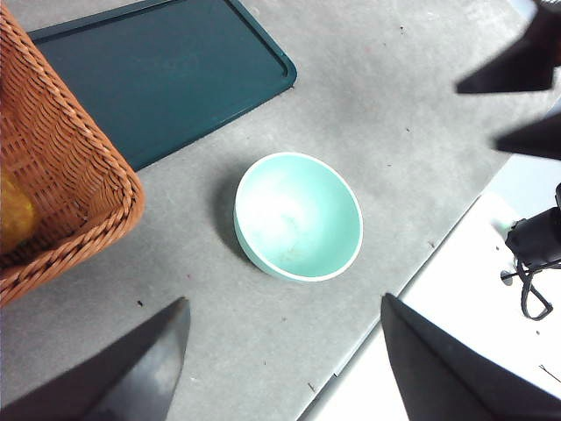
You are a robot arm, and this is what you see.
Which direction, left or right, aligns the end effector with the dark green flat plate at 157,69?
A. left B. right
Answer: A. left
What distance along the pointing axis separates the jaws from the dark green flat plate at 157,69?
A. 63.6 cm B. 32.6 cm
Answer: B. 32.6 cm
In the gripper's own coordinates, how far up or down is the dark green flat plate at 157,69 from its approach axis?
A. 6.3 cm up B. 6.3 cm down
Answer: A. 6.3 cm up
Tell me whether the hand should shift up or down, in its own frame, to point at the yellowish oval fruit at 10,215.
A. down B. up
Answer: A. down
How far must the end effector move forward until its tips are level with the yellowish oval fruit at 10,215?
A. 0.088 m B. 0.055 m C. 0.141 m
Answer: C. 0.141 m
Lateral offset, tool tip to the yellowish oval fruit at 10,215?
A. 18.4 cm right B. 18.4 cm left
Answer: B. 18.4 cm left
